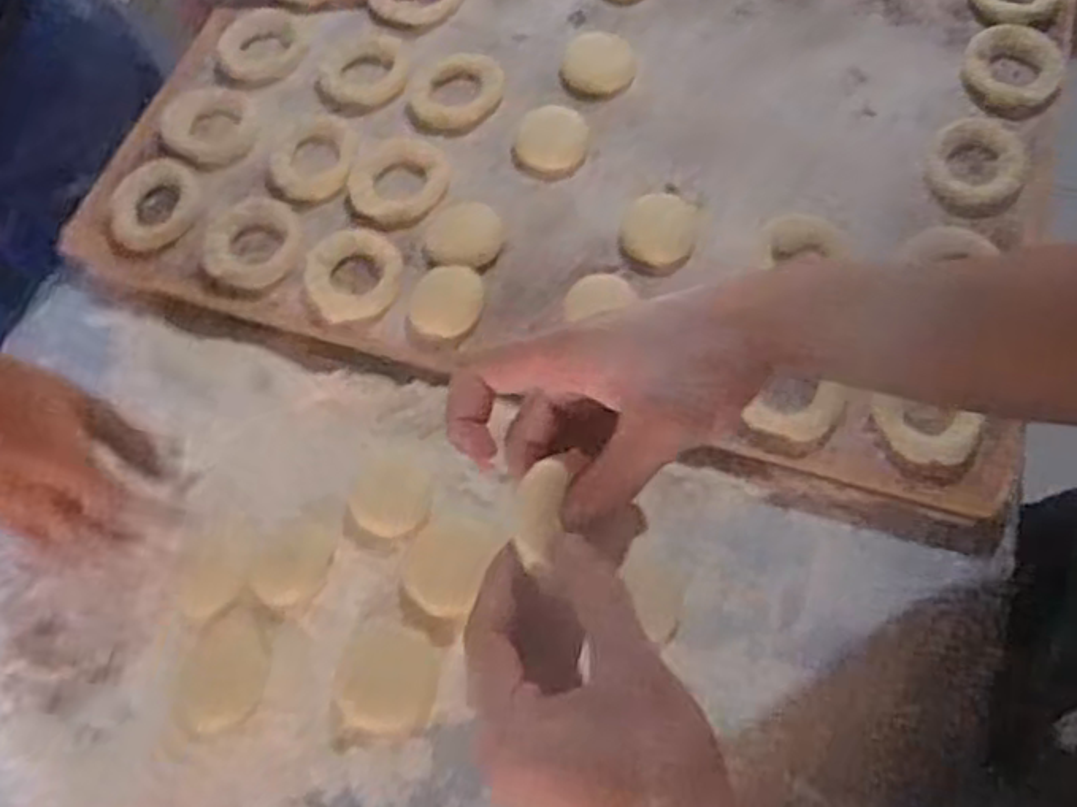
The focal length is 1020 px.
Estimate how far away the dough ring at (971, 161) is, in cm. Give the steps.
Edges: (925, 168), (1030, 167)
Physical size ≈ 6.8 cm
Size in the image = √((1030 − 925)² + (168 − 167)²) = 105 px
Distance from the camera = focal length × physical size / size in the image = 1020 × 6.8 / 105 = 66.1 cm
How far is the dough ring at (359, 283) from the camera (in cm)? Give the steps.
Edges: (303, 276), (401, 276)
Physical size ≈ 6.2 cm
Size in the image = 401 − 303 = 98 px
Distance from the camera = focal length × physical size / size in the image = 1020 × 6.2 / 98 = 64.5 cm
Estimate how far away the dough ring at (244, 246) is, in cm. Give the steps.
Edges: (199, 247), (302, 247)
Physical size ≈ 6.7 cm
Size in the image = 302 − 199 = 103 px
Distance from the camera = focal length × physical size / size in the image = 1020 × 6.7 / 103 = 66.3 cm
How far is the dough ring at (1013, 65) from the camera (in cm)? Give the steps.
Edges: (960, 72), (1066, 72)
Physical size ≈ 7.2 cm
Size in the image = 1066 − 960 = 106 px
Distance from the camera = focal length × physical size / size in the image = 1020 × 7.2 / 106 = 69.3 cm
